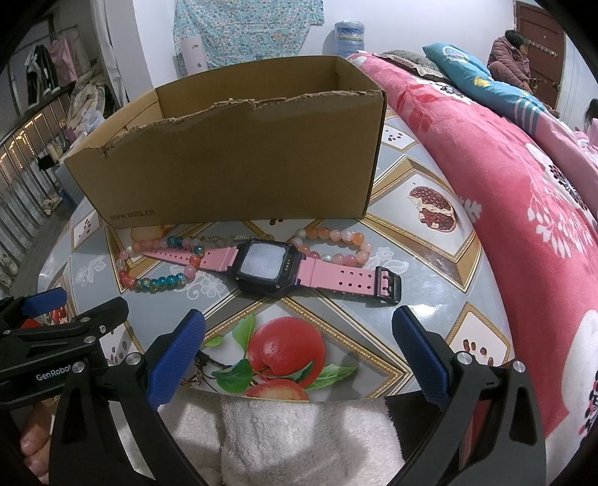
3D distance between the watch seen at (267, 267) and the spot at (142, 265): 131 mm
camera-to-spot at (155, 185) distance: 167 mm
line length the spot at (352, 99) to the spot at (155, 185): 168 mm
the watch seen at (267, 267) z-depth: 159 mm
